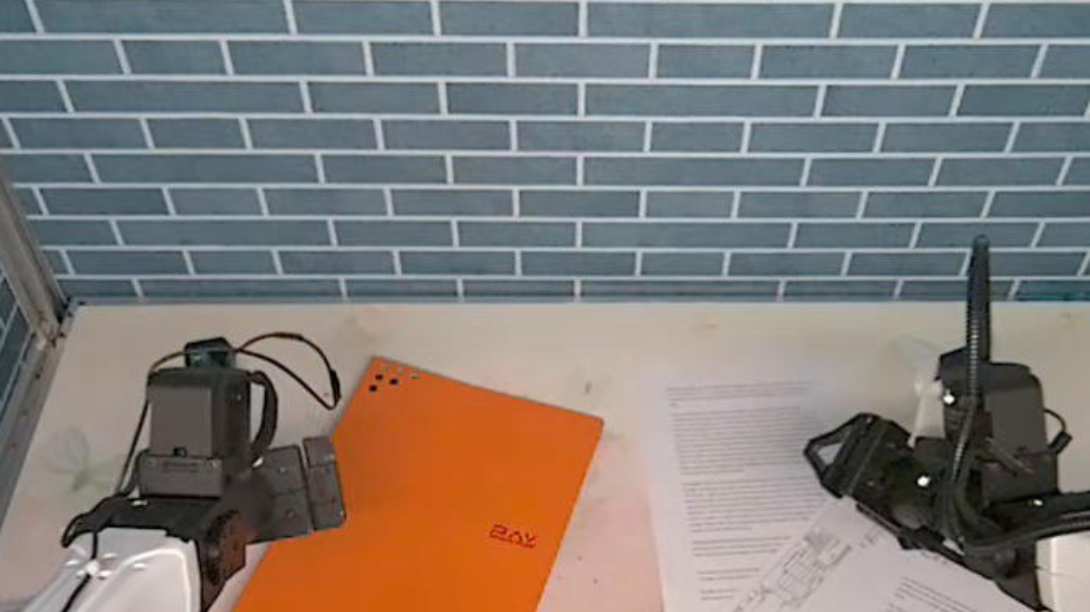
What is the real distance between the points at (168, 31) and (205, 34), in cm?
3.2
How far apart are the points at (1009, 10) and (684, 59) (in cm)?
27.9
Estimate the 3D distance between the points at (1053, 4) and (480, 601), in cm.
70.0
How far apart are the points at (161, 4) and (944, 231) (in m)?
0.771
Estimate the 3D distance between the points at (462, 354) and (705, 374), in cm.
24.6
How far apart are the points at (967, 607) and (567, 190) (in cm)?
53.7
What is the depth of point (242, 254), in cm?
123.9
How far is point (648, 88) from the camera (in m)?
1.083
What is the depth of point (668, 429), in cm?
114.8
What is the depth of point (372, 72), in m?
1.071
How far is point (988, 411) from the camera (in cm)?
76.8
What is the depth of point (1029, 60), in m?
1.063
